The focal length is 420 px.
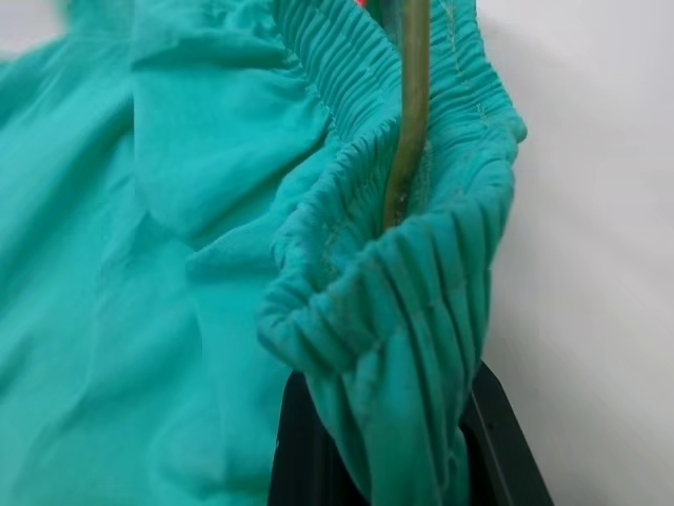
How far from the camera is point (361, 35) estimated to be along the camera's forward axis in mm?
105

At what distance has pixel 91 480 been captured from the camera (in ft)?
0.407

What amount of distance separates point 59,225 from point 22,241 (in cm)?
1.7

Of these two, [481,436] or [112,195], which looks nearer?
[481,436]

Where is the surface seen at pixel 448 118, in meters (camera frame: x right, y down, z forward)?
(0.024, -0.028, 0.085)

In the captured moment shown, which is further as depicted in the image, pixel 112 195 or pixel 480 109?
pixel 112 195

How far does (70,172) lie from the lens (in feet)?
0.504

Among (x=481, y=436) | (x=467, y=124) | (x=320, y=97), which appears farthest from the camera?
(x=320, y=97)

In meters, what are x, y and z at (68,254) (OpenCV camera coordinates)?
(-0.094, 0.000, 0.148)

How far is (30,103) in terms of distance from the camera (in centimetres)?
18.3

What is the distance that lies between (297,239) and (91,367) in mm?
105

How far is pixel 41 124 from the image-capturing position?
173 mm

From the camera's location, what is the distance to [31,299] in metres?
0.148

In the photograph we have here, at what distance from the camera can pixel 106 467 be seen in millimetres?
124

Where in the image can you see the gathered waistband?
(422, 265)

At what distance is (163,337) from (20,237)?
7.9 cm

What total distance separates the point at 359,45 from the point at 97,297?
0.114 metres

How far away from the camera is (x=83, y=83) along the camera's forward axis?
0.563 feet
